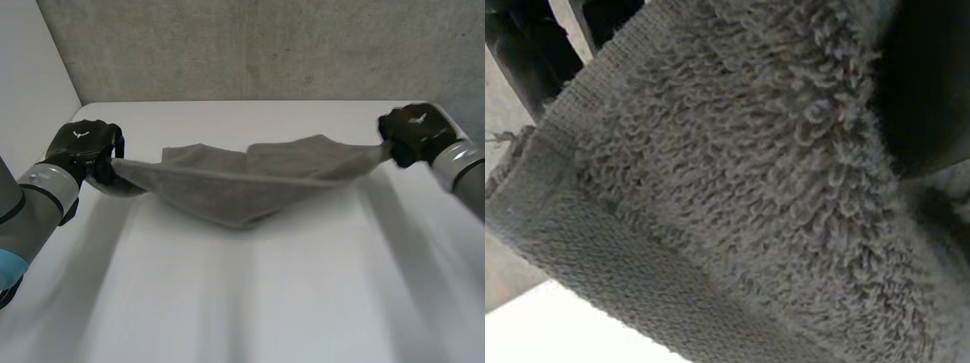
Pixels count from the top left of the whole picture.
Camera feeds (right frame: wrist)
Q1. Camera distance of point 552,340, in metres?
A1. The range from the camera to point 552,340 is 0.513 metres.

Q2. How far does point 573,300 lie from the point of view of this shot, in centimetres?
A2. Point 573,300 is at a depth of 57.4 centimetres.

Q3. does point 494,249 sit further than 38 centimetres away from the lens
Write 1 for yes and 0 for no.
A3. 1

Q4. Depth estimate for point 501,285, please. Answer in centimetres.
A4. Seen from the camera, point 501,285 lies at a depth of 65.1 centimetres.

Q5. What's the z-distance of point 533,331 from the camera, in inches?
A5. Point 533,331 is at a depth of 21.6 inches.

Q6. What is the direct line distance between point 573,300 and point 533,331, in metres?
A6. distance from point 573,300 to point 533,331 is roughly 0.047 metres

